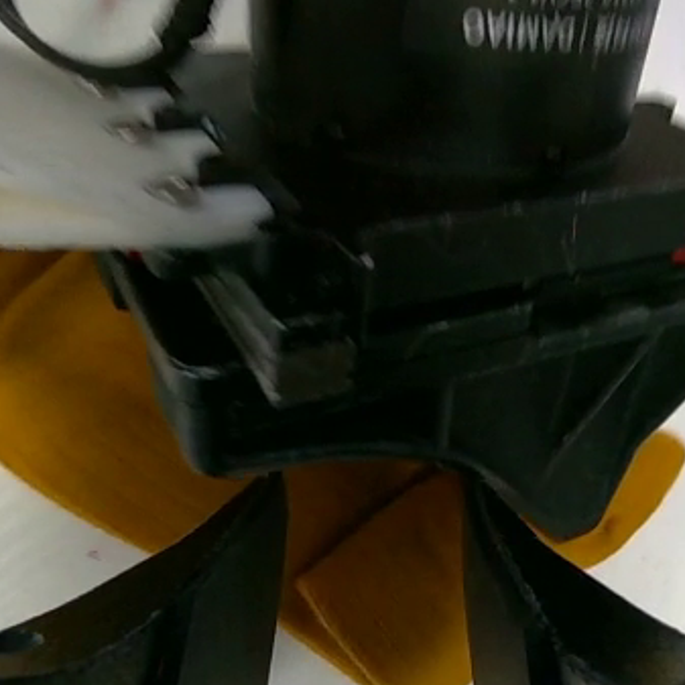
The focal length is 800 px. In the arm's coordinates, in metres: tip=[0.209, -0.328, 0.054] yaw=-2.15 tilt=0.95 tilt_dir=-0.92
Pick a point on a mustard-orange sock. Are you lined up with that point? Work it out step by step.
Mustard-orange sock: pixel (43, 401)
Going straight down, the gripper lands at: (298, 476)
Offset right in the picture ≈ -0.056 m
Offset up in the picture ≈ 0.017 m
Picture right, in the arm's axes = (cos(yaw), sin(yaw)) = (cos(-2.15), sin(-2.15)) = (-0.547, -0.837)
Picture up, in the arm's axes = (-sin(yaw), cos(yaw)) = (0.837, -0.547)
Move = offset right * picture right + offset up * picture up = -0.056 * (-0.547, -0.837) + 0.017 * (0.837, -0.547) = (0.045, 0.038) m
Goal = tip + move = (0.209, -0.328) + (0.045, 0.038) = (0.254, -0.290) m
Length of the move = sqrt(0.045^2 + 0.038^2) = 0.059 m
Lined up (within 0.02 m)? 0.059 >= 0.02, so no
